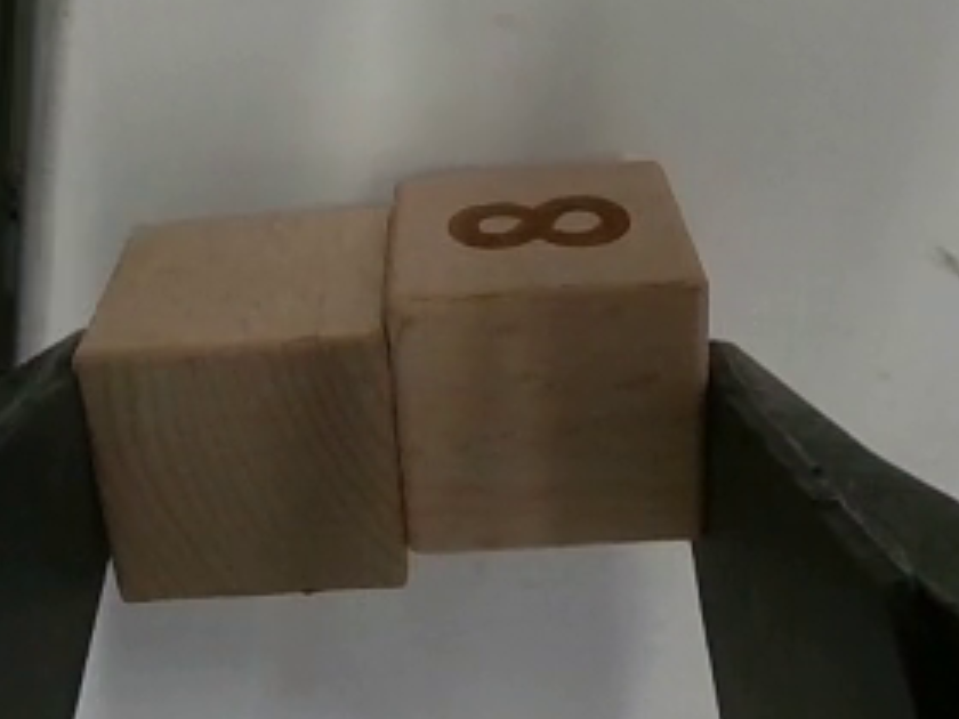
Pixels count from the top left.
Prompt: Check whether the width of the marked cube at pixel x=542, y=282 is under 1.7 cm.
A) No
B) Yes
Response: A)

